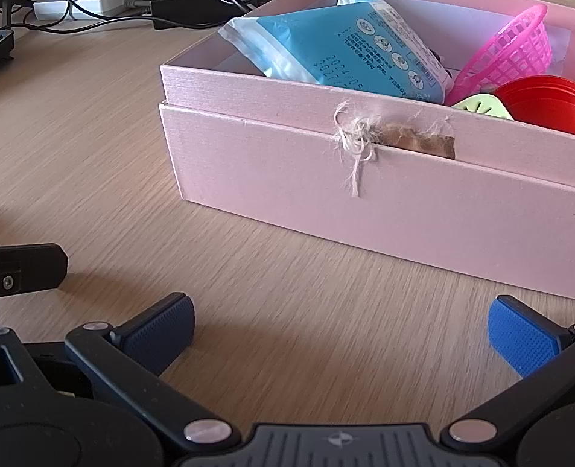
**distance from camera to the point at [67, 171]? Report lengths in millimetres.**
It's roughly 235 millimetres from the lens.

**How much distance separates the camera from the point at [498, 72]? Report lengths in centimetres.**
Around 20.7 centimetres.

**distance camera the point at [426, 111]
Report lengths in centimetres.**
Close to 13.0 centimetres.

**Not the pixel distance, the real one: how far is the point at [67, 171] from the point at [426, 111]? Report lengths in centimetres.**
Just about 19.9 centimetres.

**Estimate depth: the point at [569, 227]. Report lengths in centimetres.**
12.2 centimetres from the camera.

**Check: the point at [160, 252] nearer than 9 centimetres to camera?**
no

